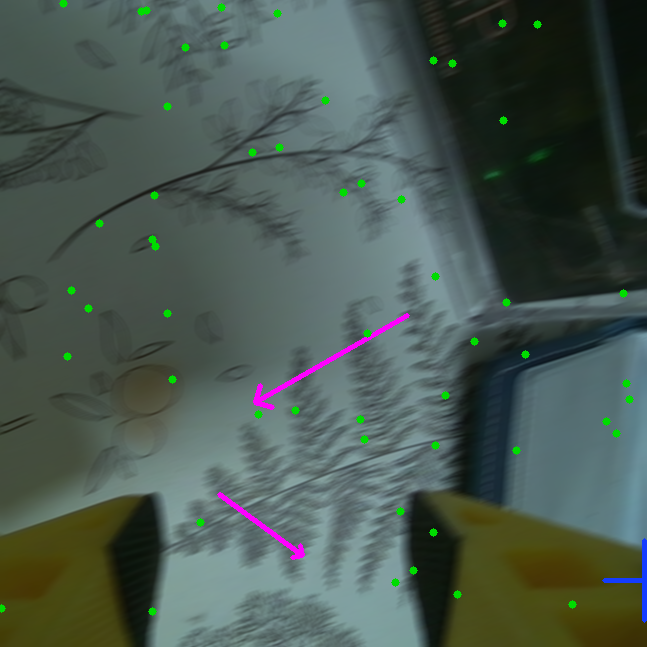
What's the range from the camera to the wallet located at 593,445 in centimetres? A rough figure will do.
17 centimetres
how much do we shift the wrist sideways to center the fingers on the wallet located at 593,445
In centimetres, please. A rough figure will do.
10 centimetres to the right
